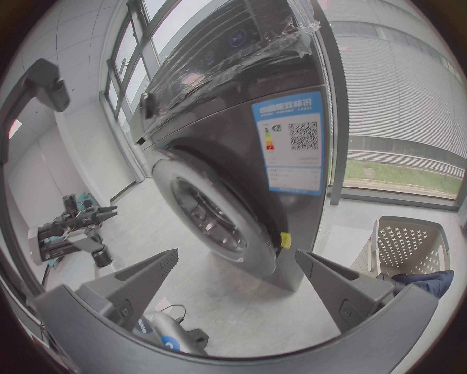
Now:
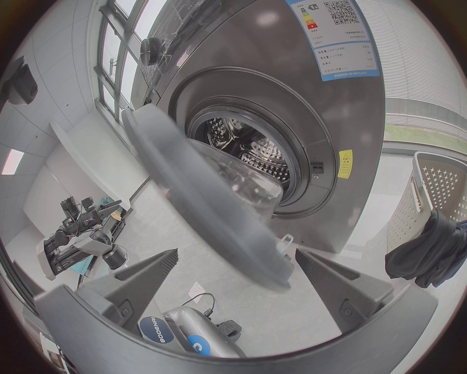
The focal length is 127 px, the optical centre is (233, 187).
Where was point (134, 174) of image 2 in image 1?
[120, 175]
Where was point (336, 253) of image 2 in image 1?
[294, 291]
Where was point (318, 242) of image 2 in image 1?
[277, 281]
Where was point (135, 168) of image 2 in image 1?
[123, 170]
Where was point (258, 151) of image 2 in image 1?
hidden
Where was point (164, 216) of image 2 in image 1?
[141, 227]
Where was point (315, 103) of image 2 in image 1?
[264, 200]
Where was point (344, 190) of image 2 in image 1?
[288, 253]
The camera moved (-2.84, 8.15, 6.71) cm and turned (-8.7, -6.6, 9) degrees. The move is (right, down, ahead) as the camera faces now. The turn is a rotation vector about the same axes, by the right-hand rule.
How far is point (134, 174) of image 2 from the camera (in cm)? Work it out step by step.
Match in image 1: (120, 175)
Lens distortion: too large to triangulate
Depth by eye: about 276.6 cm
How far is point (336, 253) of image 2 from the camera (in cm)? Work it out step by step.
Match in image 1: (294, 291)
Lens distortion: too large to triangulate
Depth by eye: about 38.8 cm
